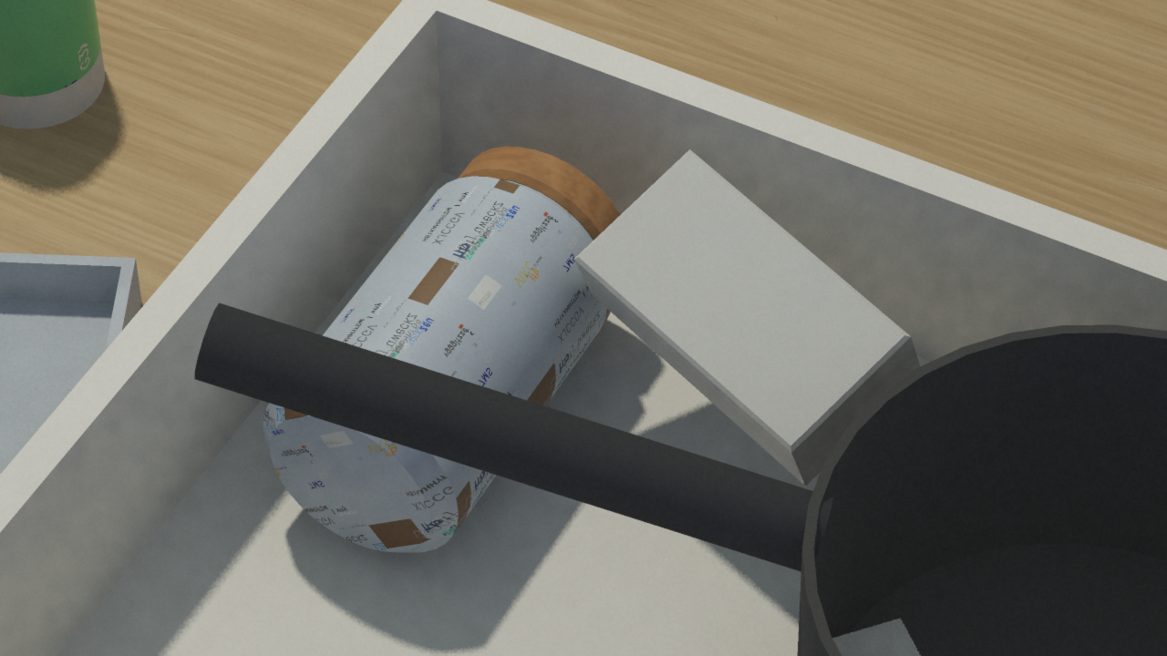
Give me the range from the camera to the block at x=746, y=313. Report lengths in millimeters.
939 millimetres
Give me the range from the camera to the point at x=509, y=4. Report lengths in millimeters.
1137 millimetres
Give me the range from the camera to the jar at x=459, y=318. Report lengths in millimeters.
947 millimetres
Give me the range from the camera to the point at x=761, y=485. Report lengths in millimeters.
863 millimetres
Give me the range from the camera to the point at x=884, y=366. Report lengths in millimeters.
926 millimetres
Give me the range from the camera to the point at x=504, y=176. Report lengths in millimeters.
991 millimetres
